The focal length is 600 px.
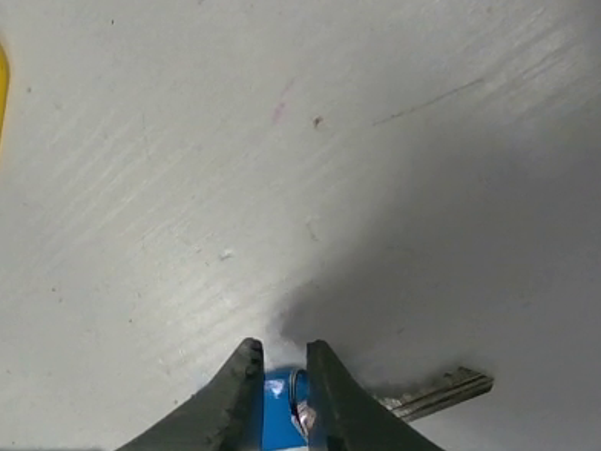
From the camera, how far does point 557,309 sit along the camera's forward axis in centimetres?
12.2

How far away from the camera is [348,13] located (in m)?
0.125

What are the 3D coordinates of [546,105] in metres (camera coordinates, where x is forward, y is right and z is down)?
(0.113, 0.046, -0.022)

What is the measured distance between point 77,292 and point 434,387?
11.3 centimetres

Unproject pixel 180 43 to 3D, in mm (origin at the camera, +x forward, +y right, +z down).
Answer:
(144, -28, -43)

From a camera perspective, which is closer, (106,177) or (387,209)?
(387,209)

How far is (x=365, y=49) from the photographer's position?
0.125 metres

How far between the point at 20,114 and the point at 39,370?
9.0cm

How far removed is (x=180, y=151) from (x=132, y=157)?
16 millimetres

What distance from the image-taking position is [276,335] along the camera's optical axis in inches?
6.09

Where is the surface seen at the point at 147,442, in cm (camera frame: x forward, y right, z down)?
(8.0, -2.1, 3.0)

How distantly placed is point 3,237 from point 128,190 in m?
0.059

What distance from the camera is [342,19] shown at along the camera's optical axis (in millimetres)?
126

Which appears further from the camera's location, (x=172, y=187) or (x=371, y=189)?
(x=172, y=187)

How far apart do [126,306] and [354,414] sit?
10.4 centimetres

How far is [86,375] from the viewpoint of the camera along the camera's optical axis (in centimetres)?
19.4

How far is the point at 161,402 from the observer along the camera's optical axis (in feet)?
0.595

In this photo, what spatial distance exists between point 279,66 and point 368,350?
0.227 feet

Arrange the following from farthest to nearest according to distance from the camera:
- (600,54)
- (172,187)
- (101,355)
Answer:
(101,355) → (172,187) → (600,54)

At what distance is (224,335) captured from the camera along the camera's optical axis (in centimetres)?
16.3

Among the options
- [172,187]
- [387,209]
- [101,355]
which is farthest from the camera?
[101,355]

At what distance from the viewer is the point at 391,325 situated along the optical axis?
0.139 meters

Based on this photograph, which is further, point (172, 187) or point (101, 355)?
point (101, 355)
